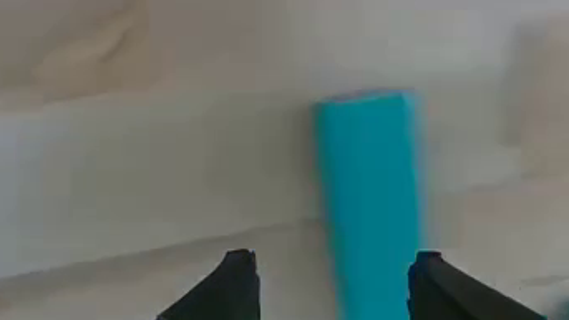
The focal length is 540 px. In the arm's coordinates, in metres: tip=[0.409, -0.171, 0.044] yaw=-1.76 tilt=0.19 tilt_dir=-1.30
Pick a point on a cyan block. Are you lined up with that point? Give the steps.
Cyan block: pixel (369, 227)
Where the gripper would land: (295, 205)
Offset right in the image ≈ 0.018 m
Offset up in the image ≈ -0.004 m
Image right, in the arm's axes = (cos(yaw), sin(yaw)) = (cos(-1.76), sin(-1.76)) = (-0.188, -0.982)
Image up, in the arm's axes = (-sin(yaw), cos(yaw)) = (0.982, -0.188)
Move = offset right × image right + offset up × image up = 0.018 × (-0.188, -0.982) + (-0.004) × (0.982, -0.188) = (-0.007, -0.017) m
Target = tip + move = (0.409, -0.171) + (-0.007, -0.017) = (0.402, -0.188) m
Length of the move = √((-0.007)² + (-0.017)²) = 0.018 m
Lined up (within 0.02 m)? 0.018 < 0.02, so yes
